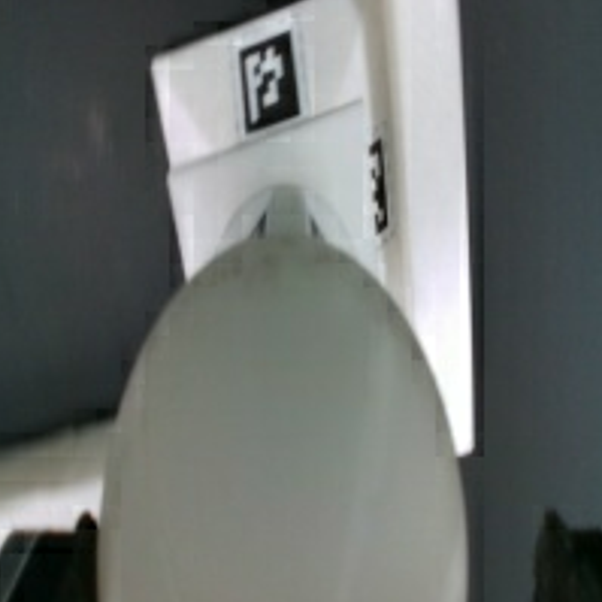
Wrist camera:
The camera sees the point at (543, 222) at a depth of 20.4 centimeters.
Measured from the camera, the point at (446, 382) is 18.7 centimeters away.
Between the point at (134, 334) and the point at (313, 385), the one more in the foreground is the point at (313, 385).
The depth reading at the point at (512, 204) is 20.3 centimeters.
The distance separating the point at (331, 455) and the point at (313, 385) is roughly 0.7 centimeters.
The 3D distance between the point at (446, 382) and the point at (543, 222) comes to 6.1 centimeters.
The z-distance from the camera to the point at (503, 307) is 21.2 centimeters.
